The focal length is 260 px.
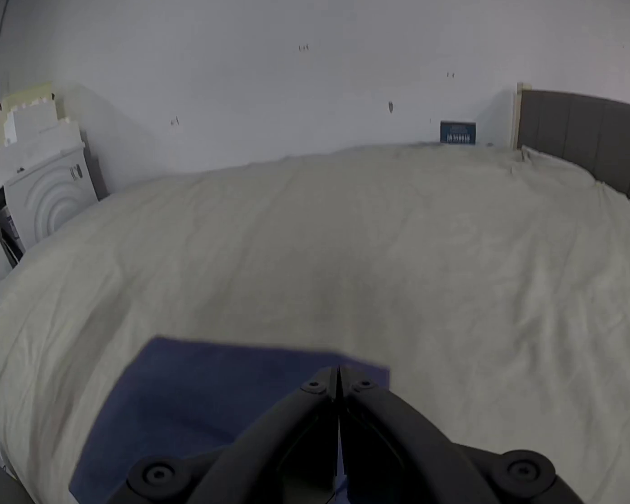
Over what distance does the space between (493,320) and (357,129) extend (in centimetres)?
98.6

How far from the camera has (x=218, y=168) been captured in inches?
44.63

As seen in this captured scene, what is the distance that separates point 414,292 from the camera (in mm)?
260

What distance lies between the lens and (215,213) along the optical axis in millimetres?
525

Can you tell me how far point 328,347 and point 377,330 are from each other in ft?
0.161

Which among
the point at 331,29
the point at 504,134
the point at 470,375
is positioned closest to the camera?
the point at 470,375

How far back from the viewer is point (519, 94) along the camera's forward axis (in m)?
0.732

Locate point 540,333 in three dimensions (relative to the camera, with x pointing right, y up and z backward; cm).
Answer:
(21.9, -8.1, -17.7)

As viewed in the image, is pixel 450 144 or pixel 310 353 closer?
pixel 310 353

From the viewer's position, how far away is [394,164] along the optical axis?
27.11 inches

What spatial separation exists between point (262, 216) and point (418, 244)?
0.281 m

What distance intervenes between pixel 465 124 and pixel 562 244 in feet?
2.971

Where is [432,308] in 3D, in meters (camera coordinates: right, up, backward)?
(0.118, -0.057, -0.237)

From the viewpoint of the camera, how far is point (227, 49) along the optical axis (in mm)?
841

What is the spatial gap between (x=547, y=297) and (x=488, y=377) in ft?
0.460

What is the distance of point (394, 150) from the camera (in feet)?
2.813

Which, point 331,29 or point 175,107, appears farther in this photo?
point 175,107

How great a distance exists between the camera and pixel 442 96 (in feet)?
2.873

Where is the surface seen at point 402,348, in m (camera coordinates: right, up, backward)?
(0.076, -0.085, -0.206)

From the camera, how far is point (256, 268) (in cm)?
33.5

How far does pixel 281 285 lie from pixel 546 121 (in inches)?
42.07

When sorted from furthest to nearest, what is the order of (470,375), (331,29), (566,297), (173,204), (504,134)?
(504,134) > (331,29) > (173,204) > (566,297) > (470,375)

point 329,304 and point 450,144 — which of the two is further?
point 450,144
